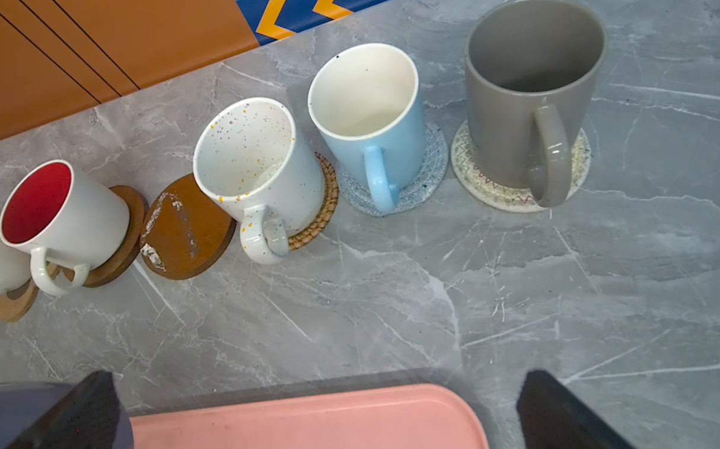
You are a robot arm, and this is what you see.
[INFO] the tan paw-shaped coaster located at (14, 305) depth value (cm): 42.5
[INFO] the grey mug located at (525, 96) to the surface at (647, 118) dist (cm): 17.2
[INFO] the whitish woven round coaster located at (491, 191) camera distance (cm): 34.2
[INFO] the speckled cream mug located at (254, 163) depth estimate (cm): 37.8
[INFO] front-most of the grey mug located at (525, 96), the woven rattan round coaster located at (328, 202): grey mug
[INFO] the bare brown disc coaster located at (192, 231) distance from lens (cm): 39.7
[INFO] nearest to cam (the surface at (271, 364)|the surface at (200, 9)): surface at (271, 364)
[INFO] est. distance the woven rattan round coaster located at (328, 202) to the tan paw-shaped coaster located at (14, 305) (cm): 37.1
